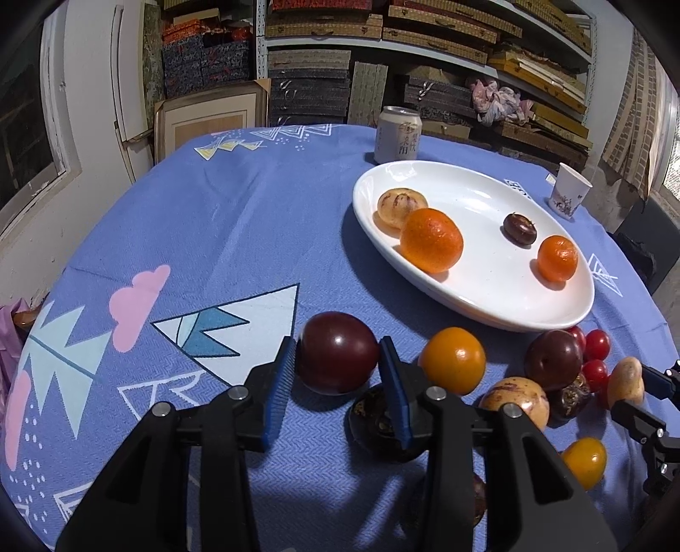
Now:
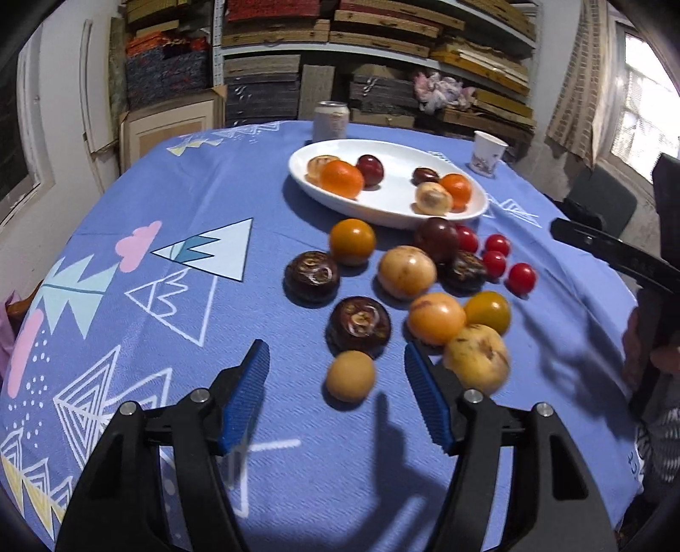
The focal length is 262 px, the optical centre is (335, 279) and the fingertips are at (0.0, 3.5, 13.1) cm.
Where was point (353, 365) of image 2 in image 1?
out of view
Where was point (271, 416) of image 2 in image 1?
out of view
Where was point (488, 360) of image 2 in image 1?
out of view
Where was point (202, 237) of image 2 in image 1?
[224, 313]
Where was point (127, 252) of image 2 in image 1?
[122, 316]
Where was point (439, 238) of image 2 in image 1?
[564, 366]
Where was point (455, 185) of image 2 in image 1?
[560, 254]
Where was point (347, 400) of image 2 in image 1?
out of view
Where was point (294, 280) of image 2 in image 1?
[370, 444]
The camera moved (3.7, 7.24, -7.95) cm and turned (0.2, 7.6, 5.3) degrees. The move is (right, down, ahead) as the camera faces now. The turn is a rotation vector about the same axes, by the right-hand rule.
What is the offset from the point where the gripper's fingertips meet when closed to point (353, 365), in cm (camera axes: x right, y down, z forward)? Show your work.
In image 1: out of view, so can't triangulate
Depth by eye ≈ 13.2 cm
Right of the camera ≈ 1.0 cm
Down from the camera ≈ 4.5 cm
Offset = (right, down, depth) - fingertips = (1.0, 4.5, 13.2) - (0.0, 3.5, 13.1) = (1.0, 1.0, 0.1) cm
Between the fingers? yes
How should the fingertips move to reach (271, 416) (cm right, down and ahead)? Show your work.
In image 1: out of view, so can't triangulate
Depth by eye ≈ 12.9 cm
Right of the camera ≈ -3.6 cm
Down from the camera ≈ 7.6 cm
Offset = (right, down, depth) - fingertips = (-3.6, 7.6, 12.9) - (0.0, 3.5, 13.1) = (-3.6, 4.1, -0.2) cm
Between the fingers? no
